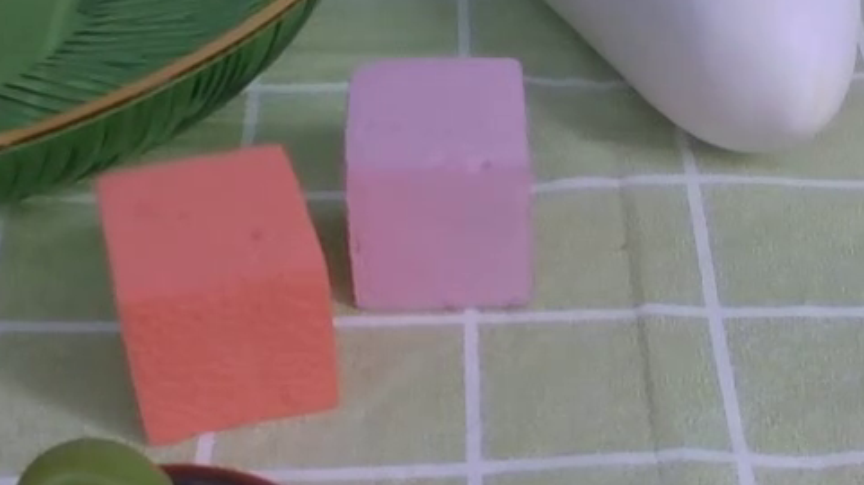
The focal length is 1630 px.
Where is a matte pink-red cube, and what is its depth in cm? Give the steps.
Position in the image: (433, 133)
Edge pixels: (435, 60), (443, 310)
Size in the image = √((443 − 435)² + (310 − 60)²) = 250 px
Actual size ≈ 4.8 cm
Distance = focal length × actual size / size in the image = 1630 × 4.8 / 250 = 31.3 cm
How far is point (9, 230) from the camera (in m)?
0.330
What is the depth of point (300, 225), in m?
0.280
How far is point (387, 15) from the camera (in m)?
0.389
